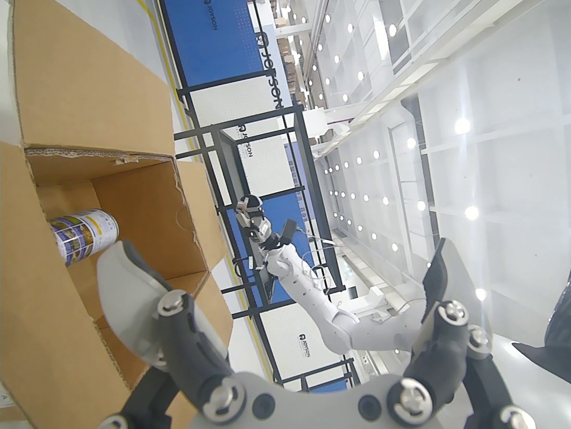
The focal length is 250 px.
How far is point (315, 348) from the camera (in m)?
3.371
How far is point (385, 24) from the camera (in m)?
4.695
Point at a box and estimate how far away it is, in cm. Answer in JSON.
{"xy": [93, 114], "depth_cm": 23.6}
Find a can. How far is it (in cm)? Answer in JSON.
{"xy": [81, 234], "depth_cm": 30.7}
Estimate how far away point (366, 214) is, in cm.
713.4
